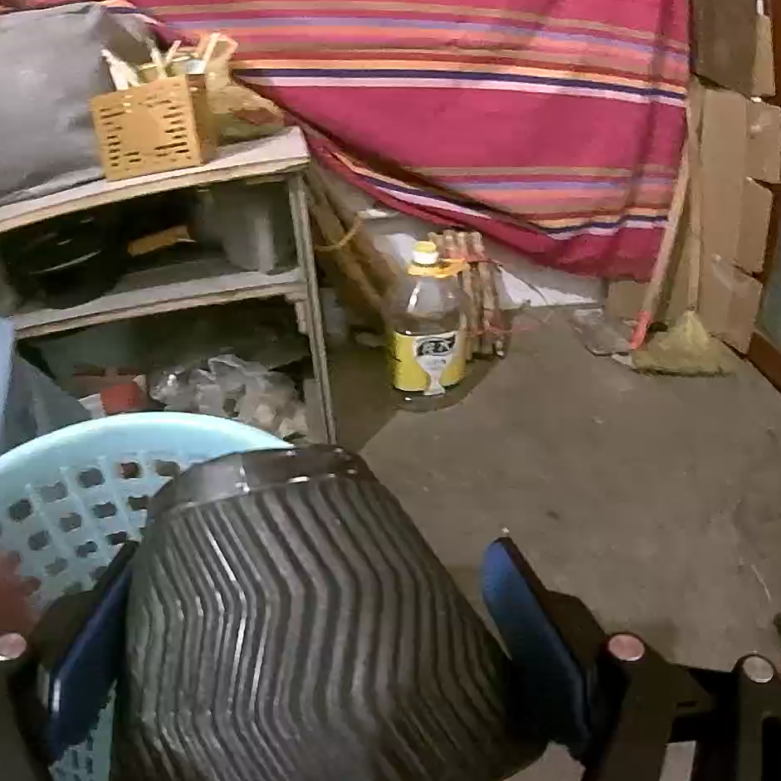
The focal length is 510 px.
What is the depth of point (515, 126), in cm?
90.7
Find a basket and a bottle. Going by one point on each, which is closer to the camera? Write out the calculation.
Basket: at (153, 127), depth ≈ 59.6 cm
Bottle: at (430, 307), depth ≈ 94.7 cm
Depths: 59.6 < 94.7
Closer to the camera: basket
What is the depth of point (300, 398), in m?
1.029
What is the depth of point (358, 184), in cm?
102.0
